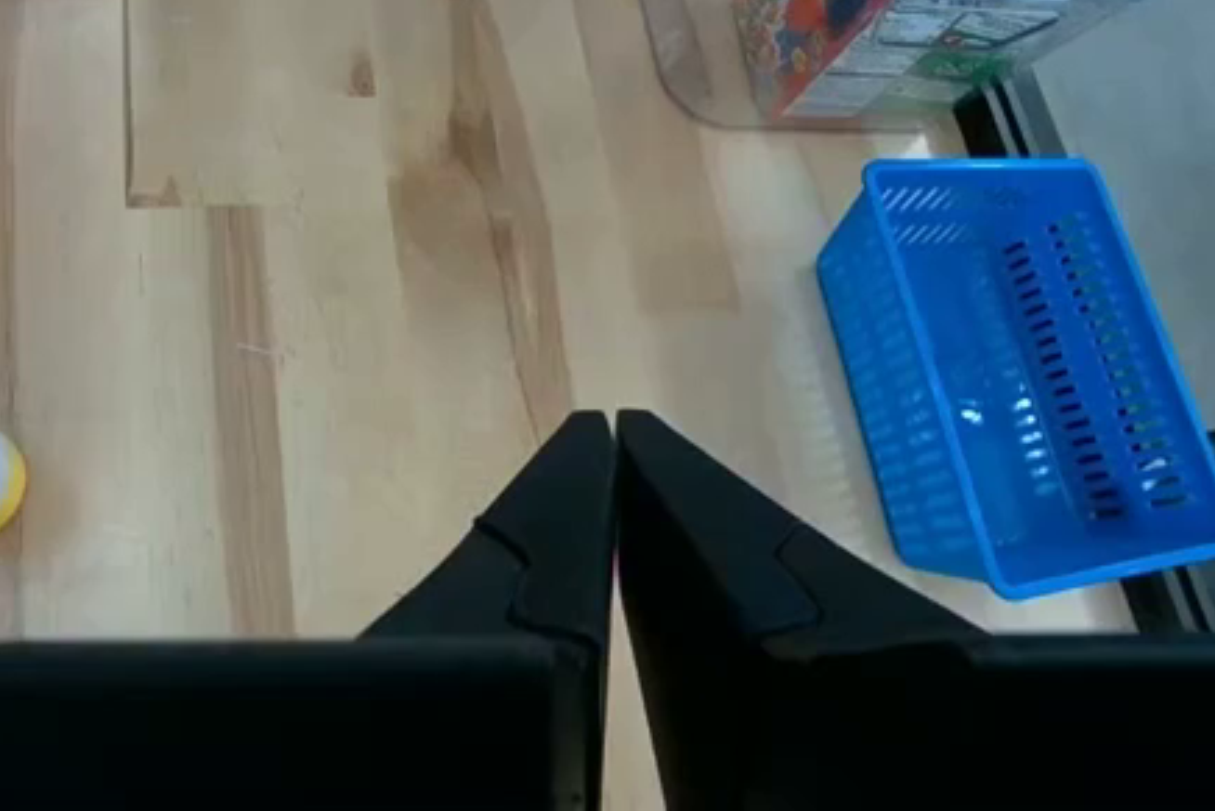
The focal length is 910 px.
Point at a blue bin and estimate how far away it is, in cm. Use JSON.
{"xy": [1054, 491], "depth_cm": 36.2}
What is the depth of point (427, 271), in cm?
32.3
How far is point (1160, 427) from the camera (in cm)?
33.1
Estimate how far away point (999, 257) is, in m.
0.390
